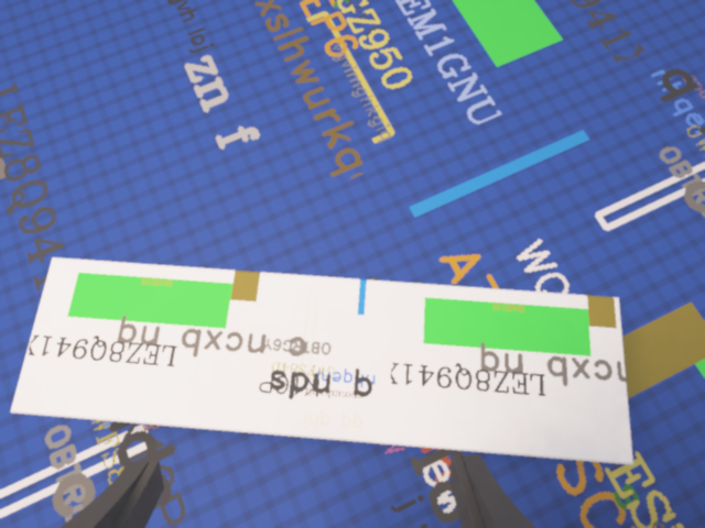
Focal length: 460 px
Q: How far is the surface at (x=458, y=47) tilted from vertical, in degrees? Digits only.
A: 90
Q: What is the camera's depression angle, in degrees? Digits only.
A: 74
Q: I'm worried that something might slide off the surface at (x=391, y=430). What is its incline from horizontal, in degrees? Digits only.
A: 0
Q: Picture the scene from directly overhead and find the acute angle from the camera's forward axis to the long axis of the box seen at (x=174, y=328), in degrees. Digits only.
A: 83
